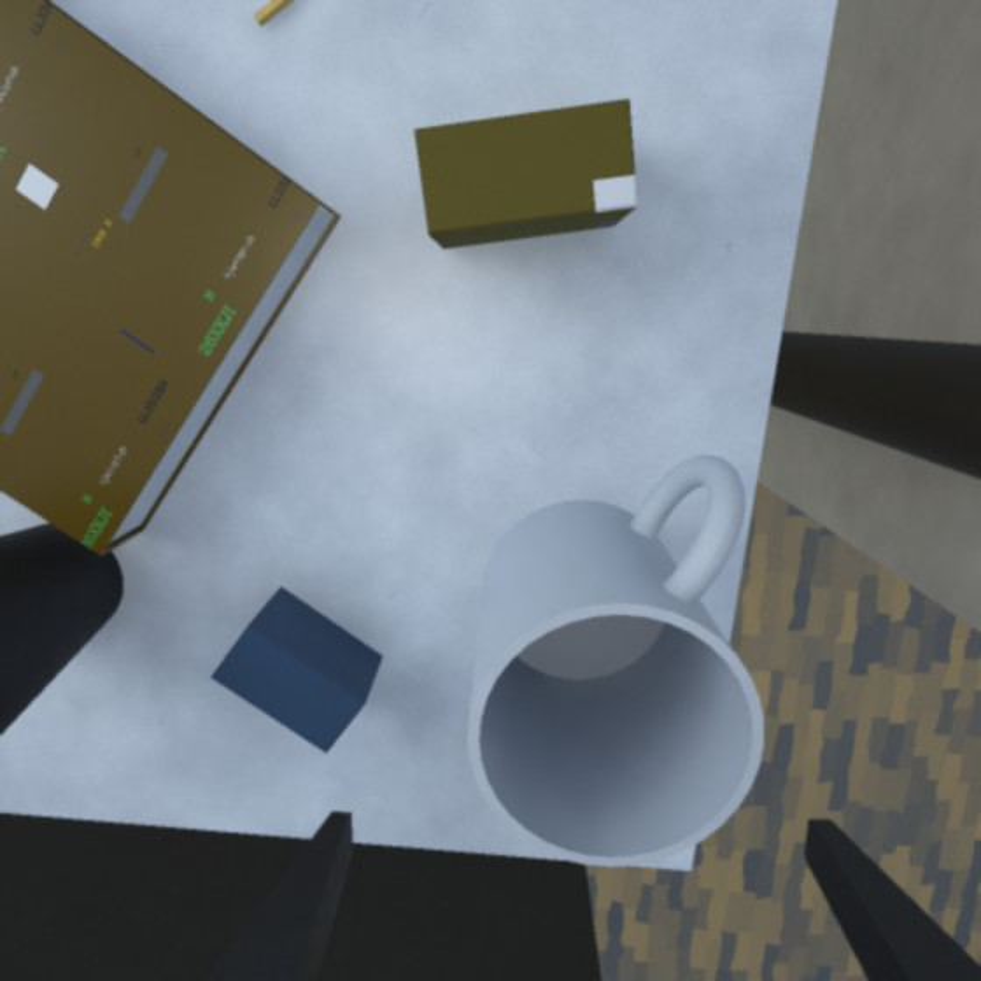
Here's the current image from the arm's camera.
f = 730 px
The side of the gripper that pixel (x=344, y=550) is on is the left.
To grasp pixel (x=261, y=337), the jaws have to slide left.
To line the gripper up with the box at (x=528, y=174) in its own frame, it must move 10.8 cm up.
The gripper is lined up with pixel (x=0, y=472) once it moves 18.5 cm to the left and 1.6 cm up.
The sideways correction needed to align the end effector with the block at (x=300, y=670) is 8.3 cm to the left.
